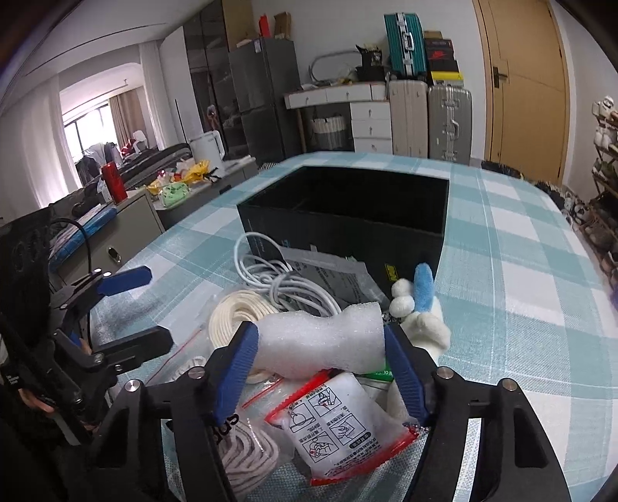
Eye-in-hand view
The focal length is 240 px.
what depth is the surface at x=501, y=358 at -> Somewhere near 0.130 m.
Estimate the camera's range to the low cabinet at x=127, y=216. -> Approximately 0.562 m.
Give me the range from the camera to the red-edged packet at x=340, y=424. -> Depth: 0.101 m.
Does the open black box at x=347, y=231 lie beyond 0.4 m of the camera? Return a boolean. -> False
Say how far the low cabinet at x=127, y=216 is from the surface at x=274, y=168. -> Just about 0.514 m.
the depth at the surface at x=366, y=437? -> Roughly 0.093 m from the viewpoint.
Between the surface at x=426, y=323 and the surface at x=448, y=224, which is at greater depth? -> The surface at x=448, y=224, by depth.
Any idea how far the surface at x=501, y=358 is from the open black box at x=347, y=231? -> About 0.154 m apart.
